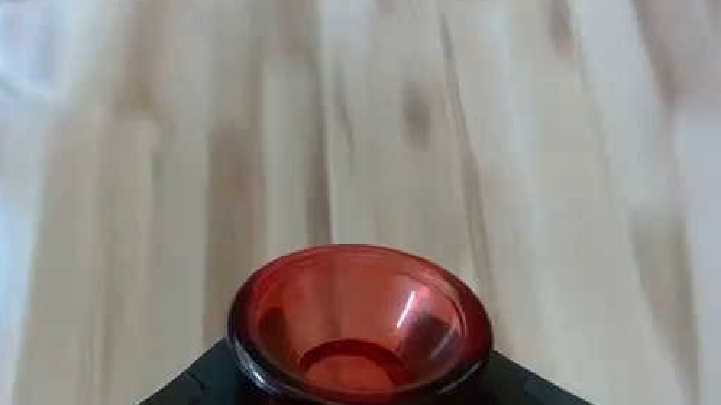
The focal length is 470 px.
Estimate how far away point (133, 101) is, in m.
0.369
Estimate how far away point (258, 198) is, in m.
0.329
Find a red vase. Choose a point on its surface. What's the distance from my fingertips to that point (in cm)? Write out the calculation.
Where the fingertips would meet: at (350, 336), depth ≈ 11.0 cm
Red vase: at (359, 327), depth ≈ 9.8 cm
Ahead = object depth - fingertip depth = 9.8 - 11.0 = -1.2 cm
Right of the fingertips ≈ 0.1 cm
Down from the fingertips ≈ -0.4 cm
Straight-line distance = √(ahead² + right² + down²) = √((-1.2)² + 0.1² + (-0.4)²) = 1.3 cm
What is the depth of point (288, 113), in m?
0.345
